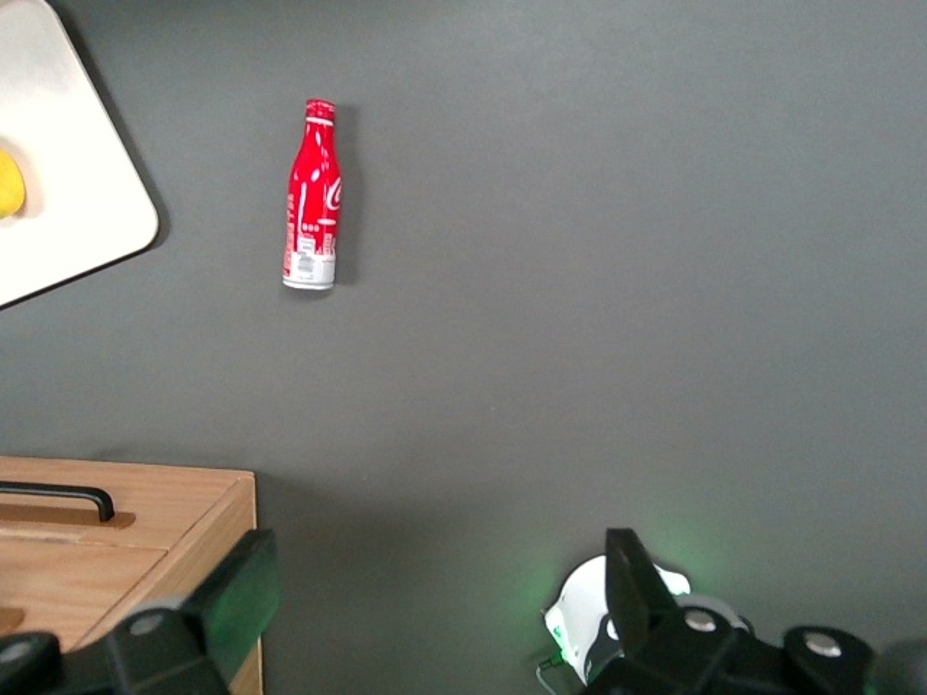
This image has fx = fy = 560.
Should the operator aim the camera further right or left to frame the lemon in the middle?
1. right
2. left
2.
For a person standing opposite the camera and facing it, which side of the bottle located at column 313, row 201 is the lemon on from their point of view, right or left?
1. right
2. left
1.
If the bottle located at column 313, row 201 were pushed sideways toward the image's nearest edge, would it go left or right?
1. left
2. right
1.
